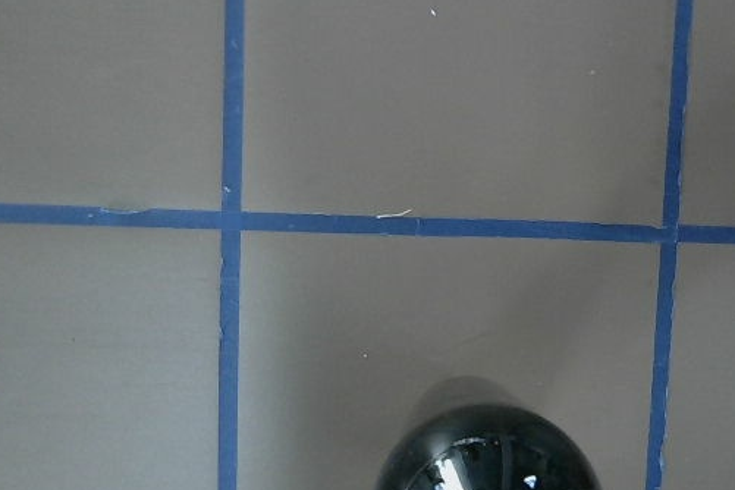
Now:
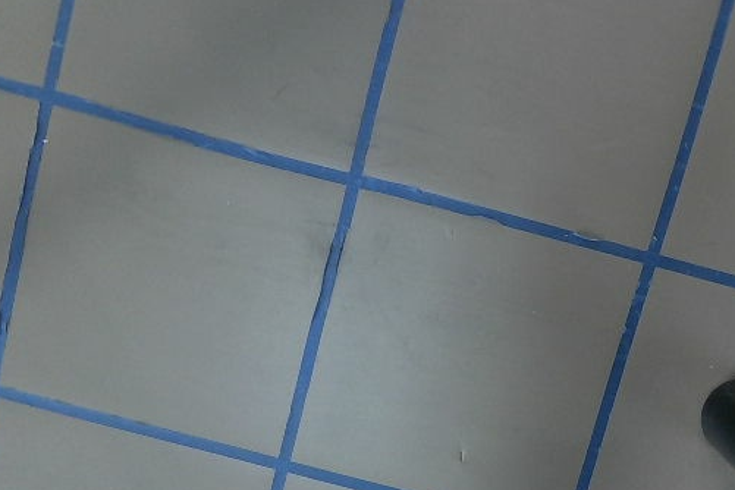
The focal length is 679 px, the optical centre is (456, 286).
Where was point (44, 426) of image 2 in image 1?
out of view
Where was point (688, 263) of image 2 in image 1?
[288, 214]
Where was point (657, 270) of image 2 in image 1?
[245, 235]
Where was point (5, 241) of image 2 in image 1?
out of view
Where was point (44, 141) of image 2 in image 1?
out of view
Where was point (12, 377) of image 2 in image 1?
out of view
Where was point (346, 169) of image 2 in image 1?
out of view
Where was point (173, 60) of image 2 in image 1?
out of view
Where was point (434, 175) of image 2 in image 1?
out of view
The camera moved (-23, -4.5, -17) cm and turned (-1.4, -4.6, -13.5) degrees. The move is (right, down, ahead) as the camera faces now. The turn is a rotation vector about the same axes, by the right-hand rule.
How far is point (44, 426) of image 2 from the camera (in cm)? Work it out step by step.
Match in image 1: out of view, so can't triangulate
Depth by eye: about 54.4 cm
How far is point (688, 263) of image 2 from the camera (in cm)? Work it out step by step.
Match in image 1: (288, 214)
Lens distortion: small
Corrected for the turn = (288, 214) rotated by (1.4, 4.6, 13.5) degrees = (367, 168)
Disparity in x = 367 - 688 = -321 px
Pixels from centre = 367 - 456 = -89 px
Depth = (focal length * move right - pixels from centre * move ahead) / disparity = (679 * (-23) - (-89) * (-17)) / (-321) = (-15617 - 1513) / (-321) = -17130 / (-321) = 53.4 cm
